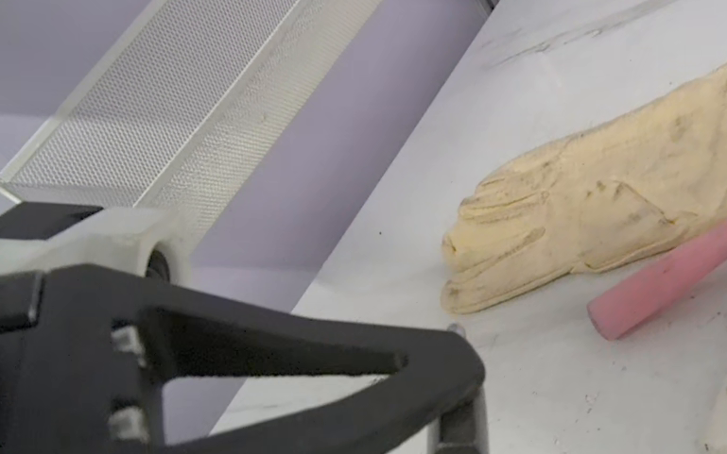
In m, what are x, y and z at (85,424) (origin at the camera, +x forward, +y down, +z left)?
(0.095, 0.026, 0.037)

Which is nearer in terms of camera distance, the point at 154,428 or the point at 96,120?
the point at 154,428

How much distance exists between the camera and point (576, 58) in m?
0.561

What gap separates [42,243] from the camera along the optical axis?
0.179 meters

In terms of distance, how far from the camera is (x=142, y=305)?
124 mm

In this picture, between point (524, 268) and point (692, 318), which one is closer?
point (692, 318)

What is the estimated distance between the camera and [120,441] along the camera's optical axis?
0.305 ft

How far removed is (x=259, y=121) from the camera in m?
0.492

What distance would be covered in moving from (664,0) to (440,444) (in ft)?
1.728

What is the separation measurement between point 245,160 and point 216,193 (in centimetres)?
3.1

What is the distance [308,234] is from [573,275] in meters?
0.330

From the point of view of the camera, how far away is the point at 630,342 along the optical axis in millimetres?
346

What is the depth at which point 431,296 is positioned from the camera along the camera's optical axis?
1.633 ft

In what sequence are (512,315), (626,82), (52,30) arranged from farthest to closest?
(52,30) > (626,82) > (512,315)

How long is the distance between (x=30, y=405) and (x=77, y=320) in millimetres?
22

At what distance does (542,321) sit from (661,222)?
96 millimetres

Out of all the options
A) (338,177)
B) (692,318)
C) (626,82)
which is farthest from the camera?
(338,177)

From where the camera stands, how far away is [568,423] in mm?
341

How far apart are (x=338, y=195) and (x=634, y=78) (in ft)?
1.051

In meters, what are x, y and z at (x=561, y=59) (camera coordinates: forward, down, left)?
(0.577, -0.140, -0.182)

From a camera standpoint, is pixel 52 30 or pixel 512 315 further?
pixel 52 30

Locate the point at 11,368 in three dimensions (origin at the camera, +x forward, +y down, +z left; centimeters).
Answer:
(10.6, 2.1, 5.1)

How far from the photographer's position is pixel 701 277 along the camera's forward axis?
320 millimetres
